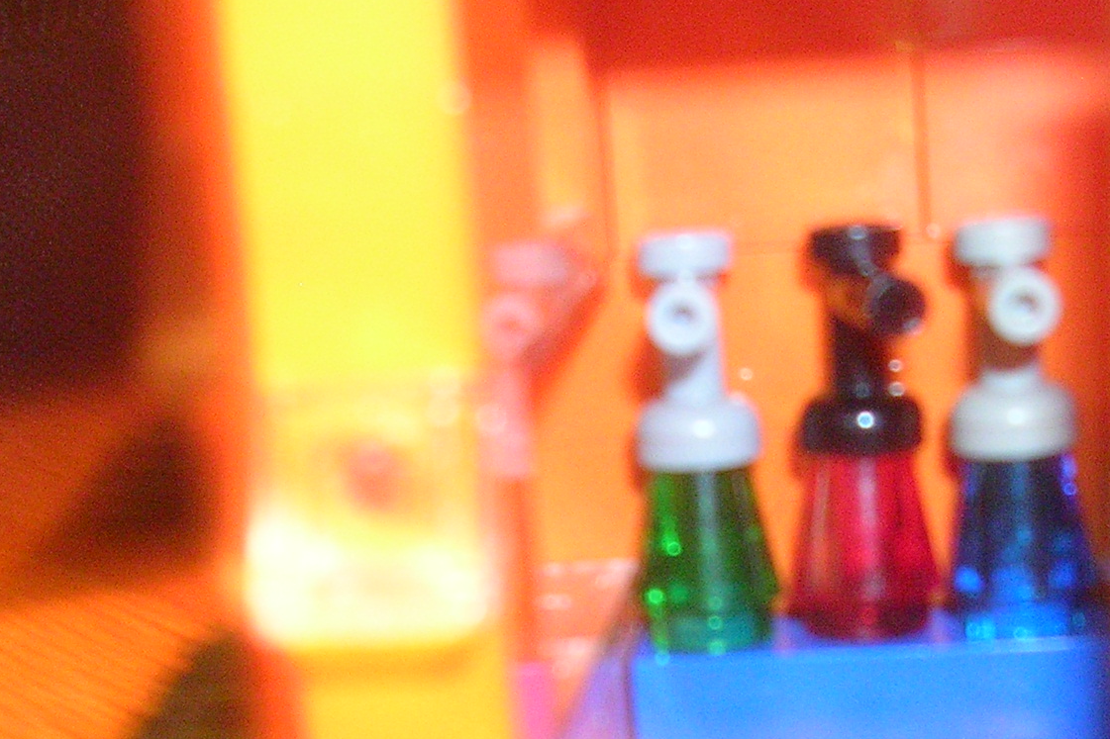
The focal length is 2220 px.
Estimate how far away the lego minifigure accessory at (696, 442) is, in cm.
11.3
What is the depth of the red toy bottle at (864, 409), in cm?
11.3
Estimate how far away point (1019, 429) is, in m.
0.108
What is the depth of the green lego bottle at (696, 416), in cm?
11.3
